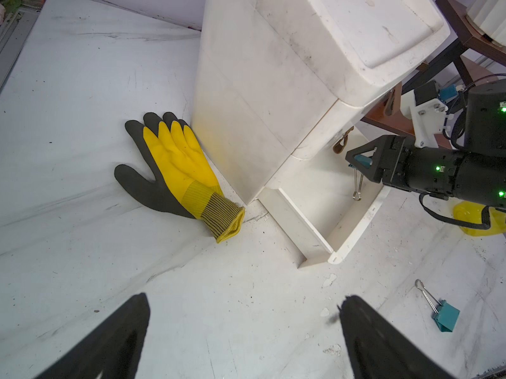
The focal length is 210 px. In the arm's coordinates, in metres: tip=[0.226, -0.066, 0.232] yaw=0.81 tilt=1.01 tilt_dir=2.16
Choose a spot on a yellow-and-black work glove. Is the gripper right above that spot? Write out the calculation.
Yellow-and-black work glove: pixel (184, 192)
Spot straight below the gripper: (195, 310)
Gap right in the picture ≈ -0.034 m
Gap up in the picture ≈ 0.142 m
Picture right, in the arm's axes = (cos(yaw), sin(yaw)) = (cos(0.81), sin(0.81)) = (0.689, 0.724)
Picture up, in the arm's axes = (-sin(yaw), cos(yaw)) = (-0.724, 0.689)
Move = gap right * picture right + gap up * picture up = -0.034 * (0.689, 0.724) + 0.142 * (-0.724, 0.689) = (-0.126, 0.073) m
Target = tip + move = (0.226, -0.066) + (-0.126, 0.073) = (0.100, 0.007) m
Distance to move = sqrt((-0.126)^2 + 0.073^2) = 0.146 m
Lined up (within 0.02 m)? 0.146 >= 0.02, so no
